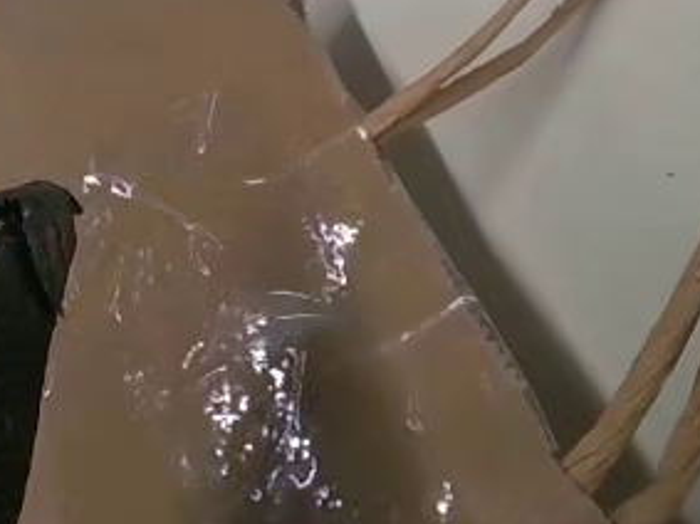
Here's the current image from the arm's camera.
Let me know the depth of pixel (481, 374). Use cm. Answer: 11.2
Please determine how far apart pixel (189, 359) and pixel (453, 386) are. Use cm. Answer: 3.2
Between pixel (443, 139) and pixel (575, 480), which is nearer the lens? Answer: pixel (575, 480)
